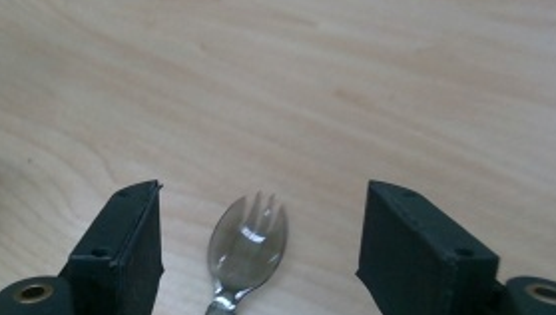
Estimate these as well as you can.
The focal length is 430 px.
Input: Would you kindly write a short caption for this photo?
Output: Spork between two black gripper jaws
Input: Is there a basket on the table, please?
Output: No
Input: Tell me: pixel <329, 62> or the spork @ <240, 268>, which is nearer the camera?
Output: the spork @ <240, 268>
Input: whats closer to the camera pixel <46, 114> or pixel <345, 204>
Output: pixel <345, 204>
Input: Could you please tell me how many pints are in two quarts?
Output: Four pints
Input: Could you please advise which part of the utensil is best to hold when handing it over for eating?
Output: The handle
Input: i need the depth for pixel <194, 0>
Output: 30.2 cm
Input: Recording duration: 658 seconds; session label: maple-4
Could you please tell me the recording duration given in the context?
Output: 658 seconds
